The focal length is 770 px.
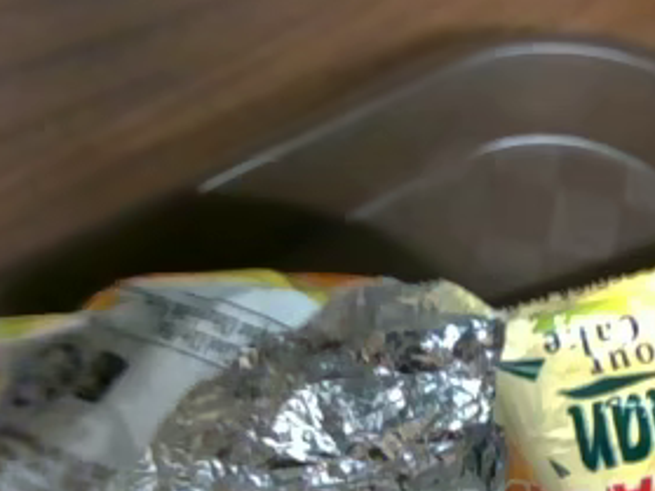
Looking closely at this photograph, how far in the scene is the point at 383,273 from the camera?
132mm

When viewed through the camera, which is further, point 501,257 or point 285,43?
point 285,43

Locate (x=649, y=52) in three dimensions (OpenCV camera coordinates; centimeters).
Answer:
(5.8, -3.5, 13.2)

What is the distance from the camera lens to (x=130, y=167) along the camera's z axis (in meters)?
0.146

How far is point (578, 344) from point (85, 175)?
90 mm

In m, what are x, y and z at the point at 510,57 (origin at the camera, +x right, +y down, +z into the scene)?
(0.034, -0.035, 0.139)

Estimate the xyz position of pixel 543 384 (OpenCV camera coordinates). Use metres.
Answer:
(0.034, 0.022, 0.117)

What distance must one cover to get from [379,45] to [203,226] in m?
0.049

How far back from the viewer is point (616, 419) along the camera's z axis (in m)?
0.113

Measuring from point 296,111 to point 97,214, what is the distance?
0.039m

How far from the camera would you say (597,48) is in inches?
5.27

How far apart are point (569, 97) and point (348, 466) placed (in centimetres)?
8.1

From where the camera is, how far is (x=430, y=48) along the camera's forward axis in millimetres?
151

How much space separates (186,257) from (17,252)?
1.09 inches

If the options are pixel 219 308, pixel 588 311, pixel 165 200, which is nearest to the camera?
pixel 219 308

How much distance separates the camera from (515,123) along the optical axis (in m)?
0.139

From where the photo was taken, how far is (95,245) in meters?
0.141

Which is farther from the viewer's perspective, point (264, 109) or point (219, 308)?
point (264, 109)

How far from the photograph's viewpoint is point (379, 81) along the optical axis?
0.458 ft

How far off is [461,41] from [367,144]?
0.032 m

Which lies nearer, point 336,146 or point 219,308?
point 219,308

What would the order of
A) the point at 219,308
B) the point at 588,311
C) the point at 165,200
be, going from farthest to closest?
the point at 165,200 → the point at 588,311 → the point at 219,308

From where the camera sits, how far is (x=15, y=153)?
149mm
